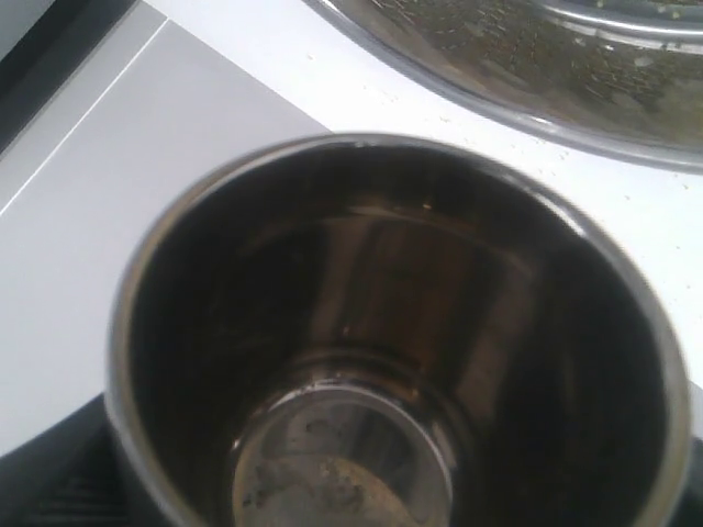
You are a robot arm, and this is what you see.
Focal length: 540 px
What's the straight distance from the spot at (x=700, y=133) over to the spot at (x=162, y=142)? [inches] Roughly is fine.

15 inches

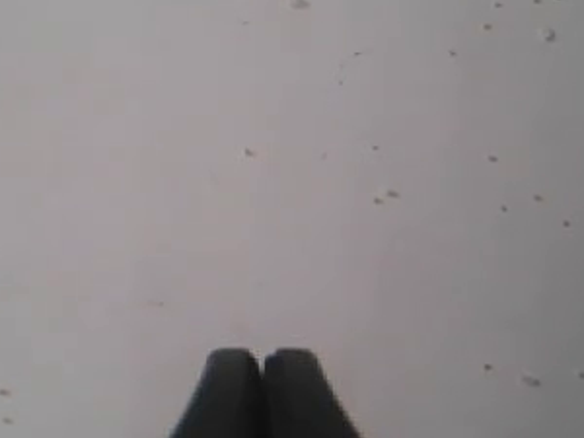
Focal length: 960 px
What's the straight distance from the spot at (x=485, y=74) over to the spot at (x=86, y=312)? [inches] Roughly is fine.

5 inches

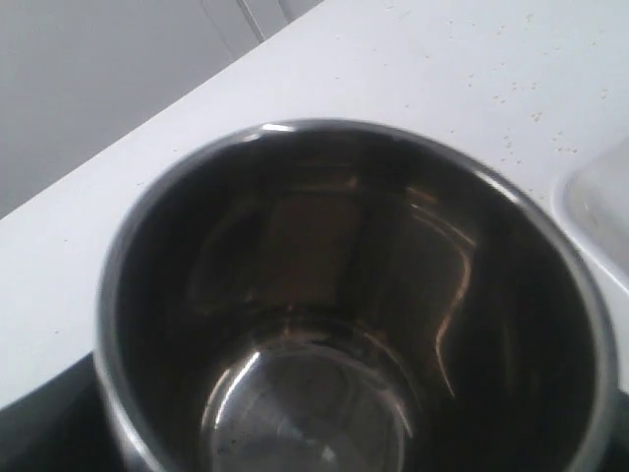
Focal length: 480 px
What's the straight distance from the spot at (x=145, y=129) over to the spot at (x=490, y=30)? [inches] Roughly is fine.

11 inches

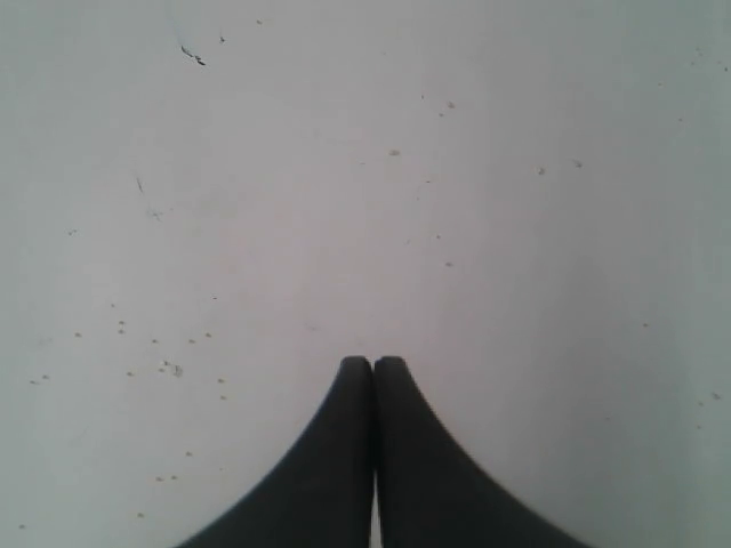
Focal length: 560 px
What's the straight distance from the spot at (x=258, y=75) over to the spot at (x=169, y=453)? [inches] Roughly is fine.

7 inches

